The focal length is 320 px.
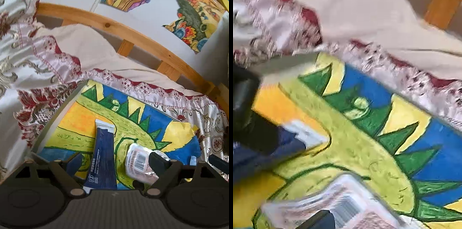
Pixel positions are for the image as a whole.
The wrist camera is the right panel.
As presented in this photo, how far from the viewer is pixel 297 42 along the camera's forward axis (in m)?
0.447

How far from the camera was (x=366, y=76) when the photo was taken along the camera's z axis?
0.393 m

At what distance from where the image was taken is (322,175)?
278 millimetres

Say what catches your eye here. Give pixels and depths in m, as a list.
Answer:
- board (454, 173): 0.315 m

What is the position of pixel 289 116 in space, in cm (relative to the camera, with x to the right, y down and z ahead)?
(-6.3, 0.2, 33.8)

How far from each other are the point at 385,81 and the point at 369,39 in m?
0.091

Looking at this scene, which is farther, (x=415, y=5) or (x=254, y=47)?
(x=415, y=5)

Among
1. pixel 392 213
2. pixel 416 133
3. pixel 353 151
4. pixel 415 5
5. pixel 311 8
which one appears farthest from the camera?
pixel 415 5

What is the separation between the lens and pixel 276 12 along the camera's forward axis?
17.14 inches

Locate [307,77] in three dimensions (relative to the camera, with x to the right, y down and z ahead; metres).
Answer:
(-0.051, -0.047, 0.406)

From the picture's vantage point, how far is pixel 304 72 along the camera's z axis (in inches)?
16.13

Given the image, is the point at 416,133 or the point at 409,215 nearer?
the point at 409,215

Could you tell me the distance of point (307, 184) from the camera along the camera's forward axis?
0.866 feet

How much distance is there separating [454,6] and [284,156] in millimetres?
411

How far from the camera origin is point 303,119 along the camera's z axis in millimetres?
342

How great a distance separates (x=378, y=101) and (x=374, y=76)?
65 millimetres

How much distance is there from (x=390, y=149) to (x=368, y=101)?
0.237ft

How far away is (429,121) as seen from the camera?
35.3 centimetres
